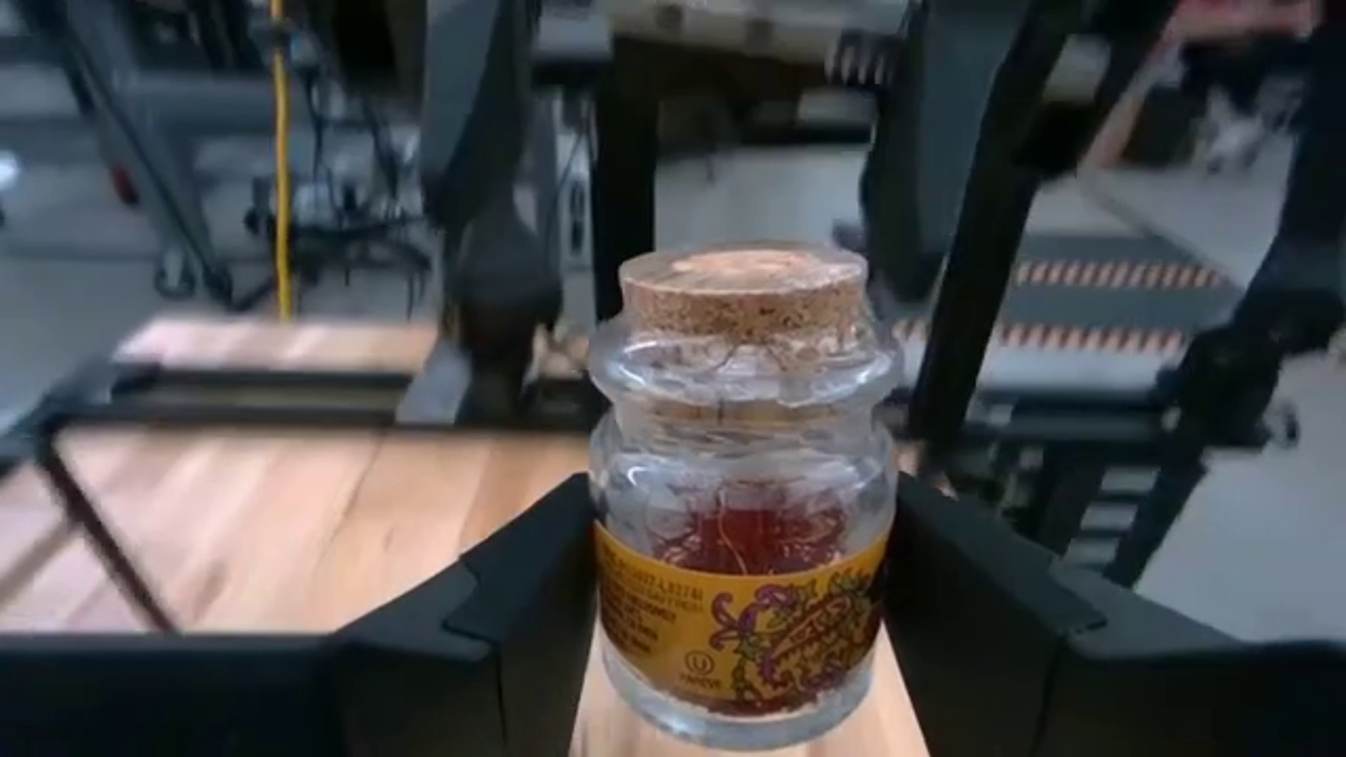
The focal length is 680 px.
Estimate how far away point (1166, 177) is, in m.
3.888
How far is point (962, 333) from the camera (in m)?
0.507
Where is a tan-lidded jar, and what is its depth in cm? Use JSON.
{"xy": [745, 364], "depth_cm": 7.2}
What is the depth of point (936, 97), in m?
0.108
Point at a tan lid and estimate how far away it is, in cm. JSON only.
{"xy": [745, 295], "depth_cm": 7.0}
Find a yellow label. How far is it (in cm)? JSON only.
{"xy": [741, 642], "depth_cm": 7.9}
